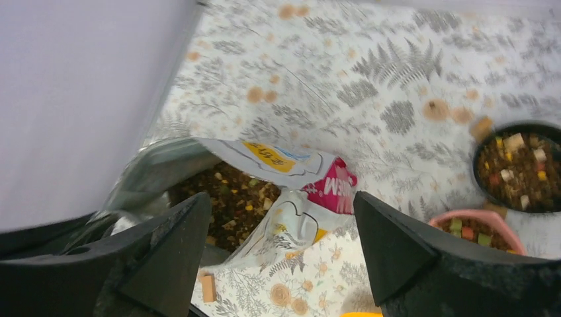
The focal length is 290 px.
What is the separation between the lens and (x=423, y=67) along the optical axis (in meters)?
0.50

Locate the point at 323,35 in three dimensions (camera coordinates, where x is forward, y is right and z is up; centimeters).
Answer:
(59.1, 8.4, 26.1)

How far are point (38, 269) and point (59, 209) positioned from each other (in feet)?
2.67

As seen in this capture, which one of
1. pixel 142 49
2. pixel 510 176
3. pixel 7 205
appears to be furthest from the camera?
pixel 142 49

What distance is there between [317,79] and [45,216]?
0.70 metres

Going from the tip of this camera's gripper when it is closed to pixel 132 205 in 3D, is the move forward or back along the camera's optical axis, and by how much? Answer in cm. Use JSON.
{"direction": "forward", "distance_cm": 19.7}

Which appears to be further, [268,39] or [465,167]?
[268,39]

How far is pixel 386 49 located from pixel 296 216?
39.5 centimetres

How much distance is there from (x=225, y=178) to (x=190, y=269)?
12.62 inches

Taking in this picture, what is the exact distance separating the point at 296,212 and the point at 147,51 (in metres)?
0.66

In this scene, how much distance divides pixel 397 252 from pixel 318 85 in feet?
1.69

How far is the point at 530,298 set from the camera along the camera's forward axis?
0.155 ft

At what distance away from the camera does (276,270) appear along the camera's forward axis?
1.764 ft

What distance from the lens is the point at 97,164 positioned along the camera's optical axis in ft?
2.38

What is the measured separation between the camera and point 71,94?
62.3cm

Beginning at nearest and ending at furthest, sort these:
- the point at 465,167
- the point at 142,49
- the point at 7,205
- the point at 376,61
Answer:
1. the point at 465,167
2. the point at 376,61
3. the point at 7,205
4. the point at 142,49

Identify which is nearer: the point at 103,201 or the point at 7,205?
the point at 7,205

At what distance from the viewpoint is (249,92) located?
635mm

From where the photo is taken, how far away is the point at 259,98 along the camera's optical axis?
2.043 feet

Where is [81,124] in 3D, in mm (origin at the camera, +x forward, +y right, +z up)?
(659, -471, 87)

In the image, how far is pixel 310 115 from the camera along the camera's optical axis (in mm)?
570

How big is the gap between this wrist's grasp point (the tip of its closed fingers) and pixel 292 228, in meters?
0.18

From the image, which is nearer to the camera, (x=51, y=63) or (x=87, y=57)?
(x=51, y=63)

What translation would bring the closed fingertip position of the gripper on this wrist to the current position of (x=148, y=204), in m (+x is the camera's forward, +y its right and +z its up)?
(0.219, -0.173, -0.037)

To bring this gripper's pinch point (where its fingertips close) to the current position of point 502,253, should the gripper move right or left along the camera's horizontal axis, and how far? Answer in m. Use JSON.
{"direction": "right", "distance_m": 0.056}

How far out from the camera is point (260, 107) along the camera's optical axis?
0.62 m

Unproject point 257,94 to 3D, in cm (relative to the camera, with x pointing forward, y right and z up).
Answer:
(62.7, -5.6, 14.9)
